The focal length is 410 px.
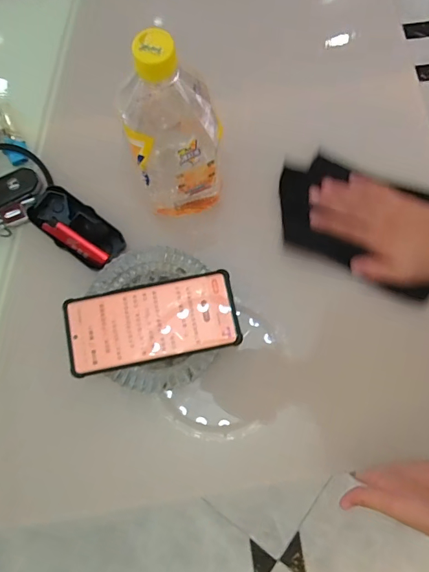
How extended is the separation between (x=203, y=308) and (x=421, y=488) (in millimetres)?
252

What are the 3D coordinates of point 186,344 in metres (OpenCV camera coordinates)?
(-0.027, 0.057, 0.400)

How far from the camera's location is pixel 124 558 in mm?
795

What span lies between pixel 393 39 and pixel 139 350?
1.125 metres

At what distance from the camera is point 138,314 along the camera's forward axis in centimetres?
40.4

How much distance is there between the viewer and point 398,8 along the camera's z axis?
1.083 metres

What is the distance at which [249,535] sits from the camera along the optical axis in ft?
2.643

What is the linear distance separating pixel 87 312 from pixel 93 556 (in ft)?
2.108

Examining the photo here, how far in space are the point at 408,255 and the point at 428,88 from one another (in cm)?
82.9

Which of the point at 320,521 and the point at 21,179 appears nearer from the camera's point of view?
the point at 21,179

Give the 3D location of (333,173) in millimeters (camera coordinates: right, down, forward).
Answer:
(139, -131, 479)

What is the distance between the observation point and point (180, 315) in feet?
1.327

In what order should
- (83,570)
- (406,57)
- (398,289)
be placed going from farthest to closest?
(406,57)
(83,570)
(398,289)

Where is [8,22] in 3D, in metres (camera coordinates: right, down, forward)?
(-0.275, -0.351, 0.550)

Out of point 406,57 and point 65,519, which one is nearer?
point 65,519

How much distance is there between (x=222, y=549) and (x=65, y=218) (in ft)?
2.324

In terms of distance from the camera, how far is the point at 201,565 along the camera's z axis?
792mm

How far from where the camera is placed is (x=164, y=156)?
1.514ft

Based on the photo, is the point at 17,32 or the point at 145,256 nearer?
the point at 145,256

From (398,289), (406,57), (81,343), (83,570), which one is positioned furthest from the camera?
(406,57)

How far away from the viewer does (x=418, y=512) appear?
13.23 inches

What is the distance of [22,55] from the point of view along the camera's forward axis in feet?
1.871

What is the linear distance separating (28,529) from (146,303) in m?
0.663
